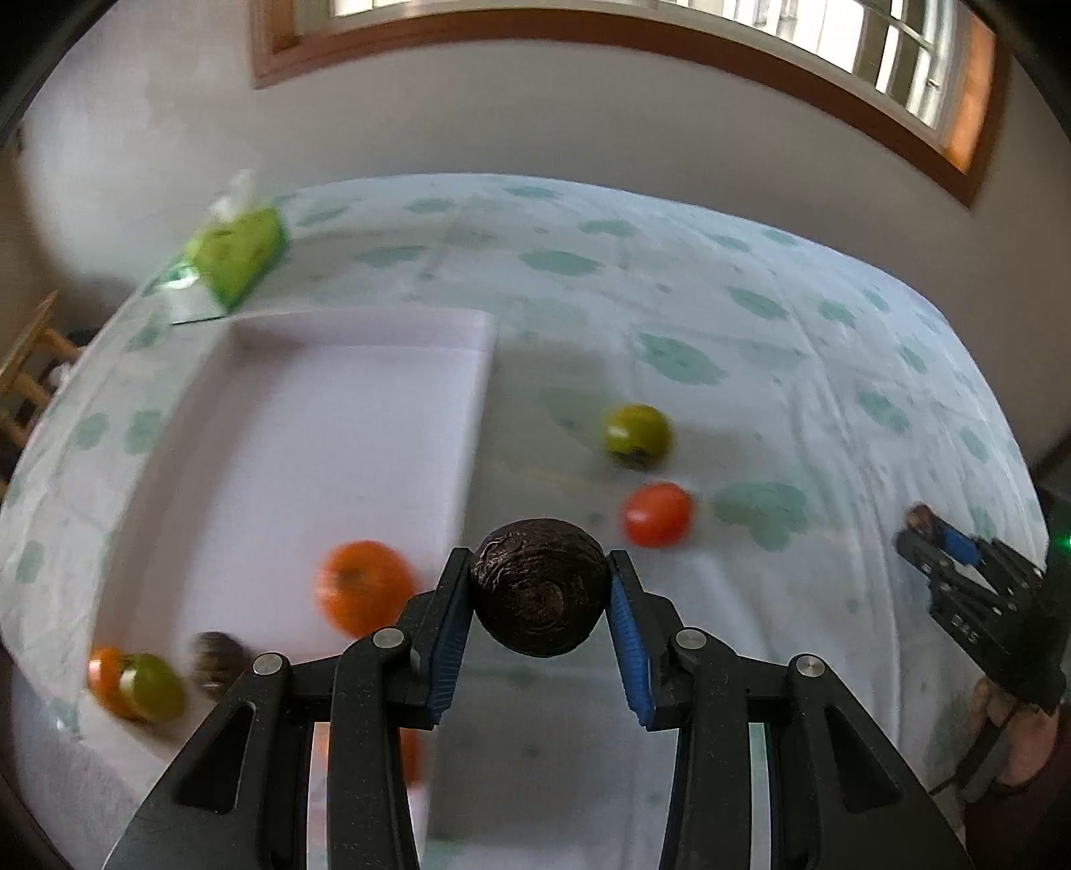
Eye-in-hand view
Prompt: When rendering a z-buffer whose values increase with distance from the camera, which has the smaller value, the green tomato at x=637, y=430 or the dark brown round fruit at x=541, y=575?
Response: the dark brown round fruit

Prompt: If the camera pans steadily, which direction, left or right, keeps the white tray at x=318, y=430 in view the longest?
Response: left

